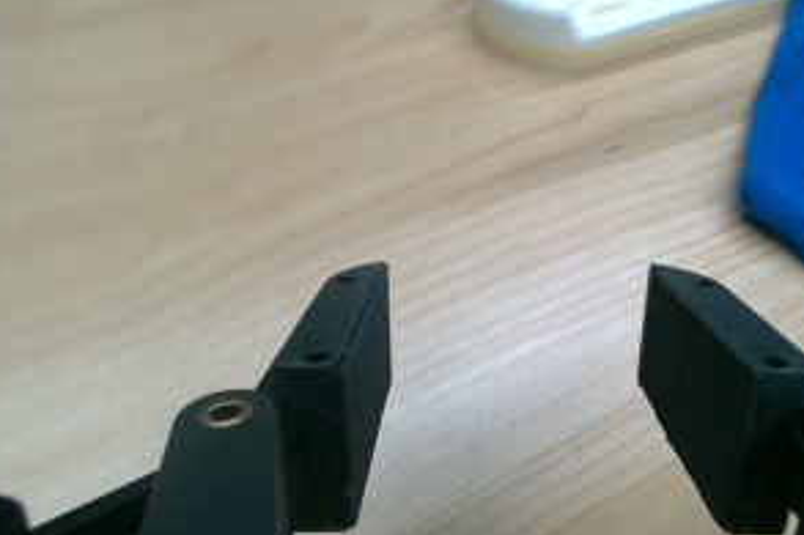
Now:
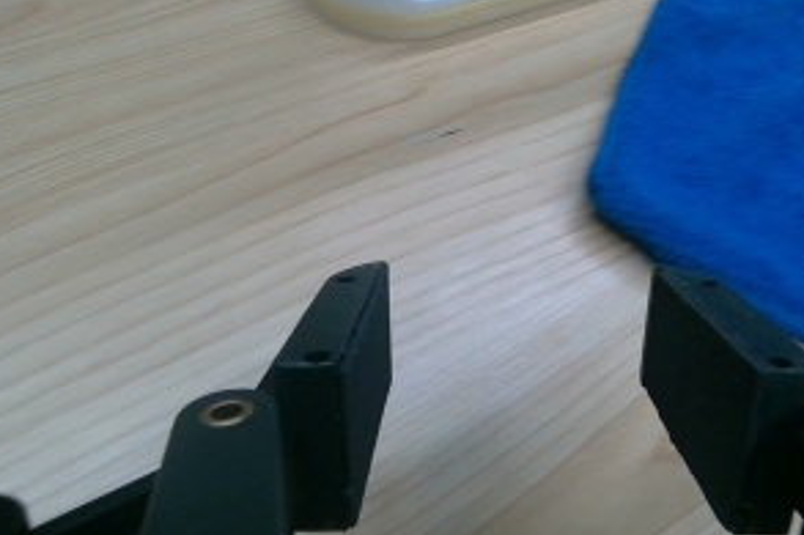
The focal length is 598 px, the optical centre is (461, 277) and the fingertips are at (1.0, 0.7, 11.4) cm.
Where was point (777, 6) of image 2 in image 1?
out of view
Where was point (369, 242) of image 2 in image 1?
[558, 234]
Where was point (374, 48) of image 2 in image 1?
[538, 77]
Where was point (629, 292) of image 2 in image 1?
[781, 280]
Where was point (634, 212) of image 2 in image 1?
[786, 213]
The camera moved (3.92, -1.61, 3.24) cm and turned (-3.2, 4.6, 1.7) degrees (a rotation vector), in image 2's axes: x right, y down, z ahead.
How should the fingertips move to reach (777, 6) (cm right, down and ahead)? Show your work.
Same point in image 1: out of view, so can't triangulate
Depth ~ 24.5 cm
Right of the camera ~ 13.1 cm
Down from the camera ~ -11.2 cm
Offset = (right, down, depth) - fingertips = (13.1, -11.2, 24.5) - (1.0, 0.7, 11.4) = (12.1, -11.9, 13.1) cm
Between the fingers? no
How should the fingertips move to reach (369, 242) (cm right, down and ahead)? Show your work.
Same point in image 1: (558, 234)
Lens distortion: small
With the camera's turn undone = (558, 234) rotated by (3.2, -4.6, -1.7) degrees = (508, 199)
Parallax in x = 508 - 369 = 139 px
Pixels from centre = 508 - 461 = 47 px
Depth = (focal length * move right - pixels from centre * move ahead) / parallax = (598 * 3.92 - 47 * 3.24) / 139 = (2344.16 - 152.28) / 139 = 2191.88 / 139 = 15.8 cm
Right of the camera = (x - centre x) * depth / focal length = (369 - 461) * 15.8 / 598 = -2.4 cm
Down from the camera = (y - centre y) * depth / focal length = (242 - 277) * 15.8 / 598 = -0.9 cm
Offset = (right, down, depth) - fingertips = (-2.4, -0.9, 15.8) - (1.0, 0.7, 11.4) = (-3.4, -1.6, 4.4) cm
Between the fingers? no
